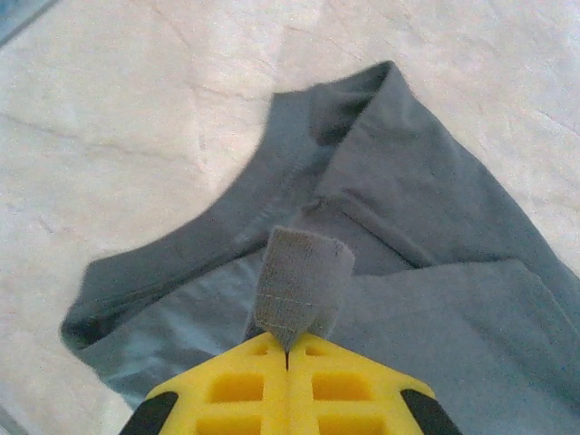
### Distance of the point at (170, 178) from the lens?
0.218 meters

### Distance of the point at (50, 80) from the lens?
0.216 meters

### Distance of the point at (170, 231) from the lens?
0.217 meters

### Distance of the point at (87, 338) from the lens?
0.194 meters

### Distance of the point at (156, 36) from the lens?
0.222 meters

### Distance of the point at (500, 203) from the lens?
0.225 meters

